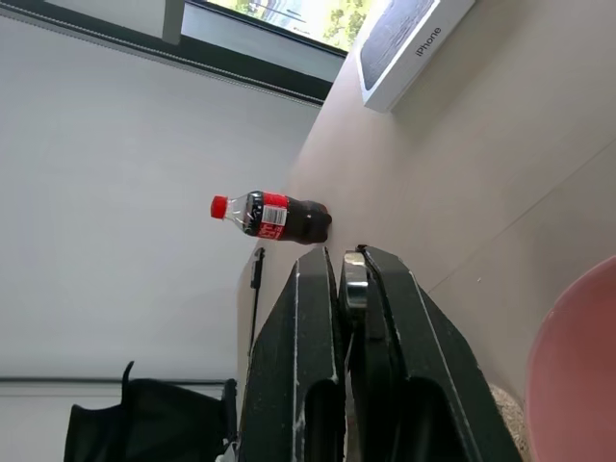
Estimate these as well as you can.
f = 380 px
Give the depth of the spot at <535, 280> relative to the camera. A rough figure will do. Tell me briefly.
Around 223 millimetres.
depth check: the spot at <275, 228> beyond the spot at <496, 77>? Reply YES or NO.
YES
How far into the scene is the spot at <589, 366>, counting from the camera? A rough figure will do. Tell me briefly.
163 millimetres.
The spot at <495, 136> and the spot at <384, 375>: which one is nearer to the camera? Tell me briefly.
The spot at <384, 375> is closer.
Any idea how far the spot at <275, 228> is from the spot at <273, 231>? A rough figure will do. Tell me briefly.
Looks like 5 millimetres.
